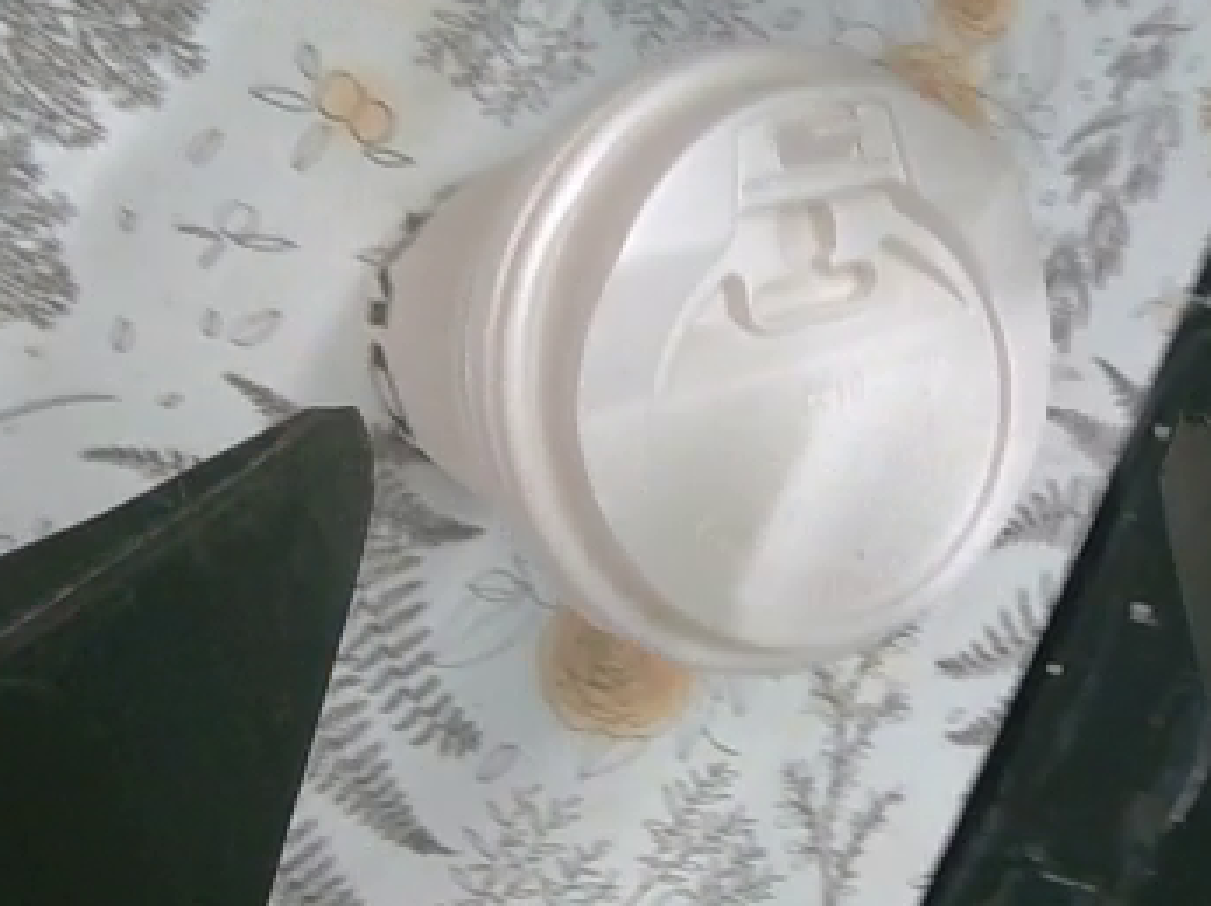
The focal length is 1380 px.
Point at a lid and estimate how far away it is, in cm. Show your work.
Location: (813, 390)
Edge pixels: (803, 90), (817, 649)
Size in pixels = √((817 − 803)² + (649 − 90)²) = 559 px
True size ≈ 7.6 cm
Depth = focal length × true size / size in pixels = 1380 × 7.6 / 559 = 18.8 cm
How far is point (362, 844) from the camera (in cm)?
27.7
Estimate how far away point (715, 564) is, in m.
0.179
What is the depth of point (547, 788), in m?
0.298
